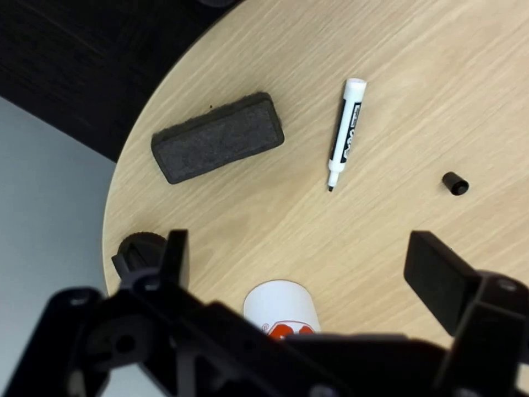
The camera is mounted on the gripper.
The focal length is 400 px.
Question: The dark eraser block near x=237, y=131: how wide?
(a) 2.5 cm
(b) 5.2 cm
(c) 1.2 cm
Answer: b

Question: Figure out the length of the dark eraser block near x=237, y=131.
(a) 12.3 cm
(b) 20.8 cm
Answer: a

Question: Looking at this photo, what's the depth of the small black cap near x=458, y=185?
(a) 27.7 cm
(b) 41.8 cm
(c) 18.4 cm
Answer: b

